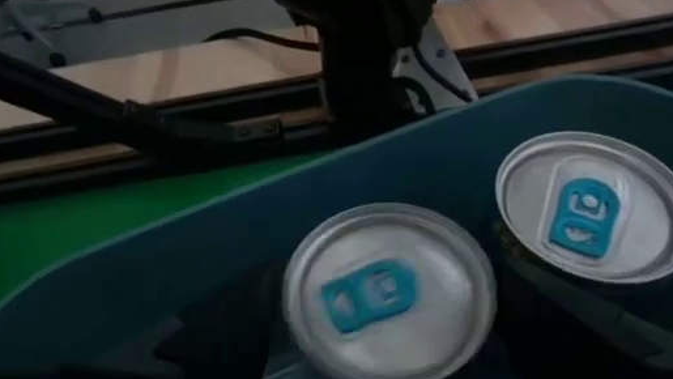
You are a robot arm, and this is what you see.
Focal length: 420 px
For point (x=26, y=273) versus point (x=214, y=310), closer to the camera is point (x=214, y=310).
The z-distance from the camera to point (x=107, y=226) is 302 mm.
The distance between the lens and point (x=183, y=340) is 65 mm.
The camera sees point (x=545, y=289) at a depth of 84 mm.
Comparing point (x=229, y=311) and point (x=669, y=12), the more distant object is point (x=669, y=12).
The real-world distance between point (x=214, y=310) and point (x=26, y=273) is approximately 282 mm.
